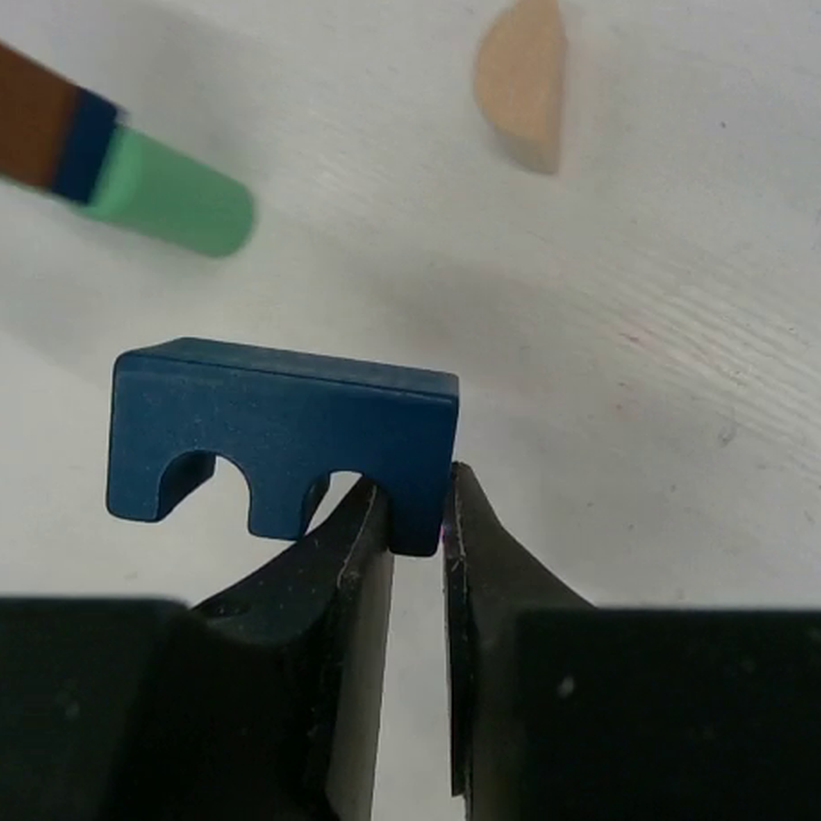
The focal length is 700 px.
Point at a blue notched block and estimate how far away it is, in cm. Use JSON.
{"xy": [282, 431], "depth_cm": 12.1}
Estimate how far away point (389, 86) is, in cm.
23.8
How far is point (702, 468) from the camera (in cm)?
20.7
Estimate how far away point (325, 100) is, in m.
0.245
